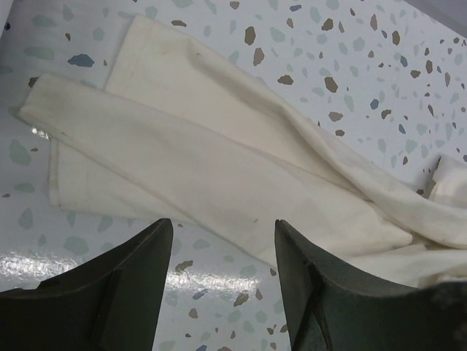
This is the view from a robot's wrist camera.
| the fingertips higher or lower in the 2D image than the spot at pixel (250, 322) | higher |
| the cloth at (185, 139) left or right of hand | left |
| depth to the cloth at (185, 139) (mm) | 276 |
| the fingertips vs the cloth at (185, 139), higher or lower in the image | lower |
